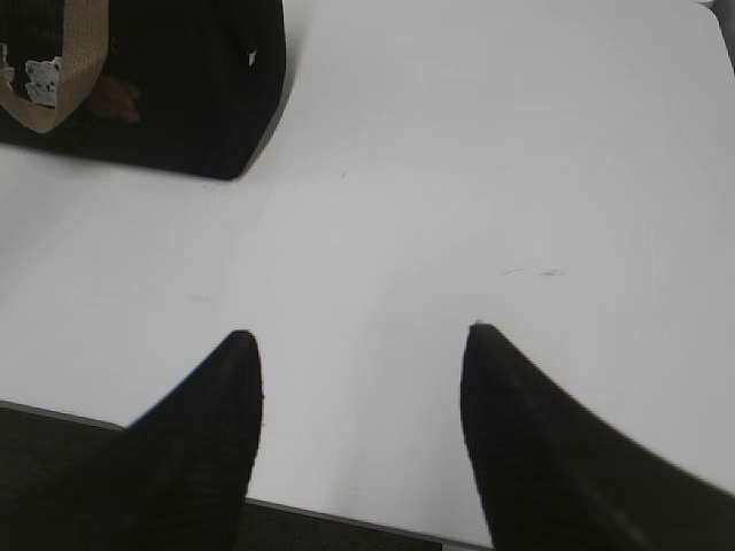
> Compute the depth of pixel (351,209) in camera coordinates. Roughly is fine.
44 cm
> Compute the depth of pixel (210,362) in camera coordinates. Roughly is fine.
10 cm
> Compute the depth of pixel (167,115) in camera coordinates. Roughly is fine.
43 cm
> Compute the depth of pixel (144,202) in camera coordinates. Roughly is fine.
44 cm
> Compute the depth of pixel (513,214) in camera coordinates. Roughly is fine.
45 cm
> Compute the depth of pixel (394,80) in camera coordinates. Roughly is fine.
54 cm
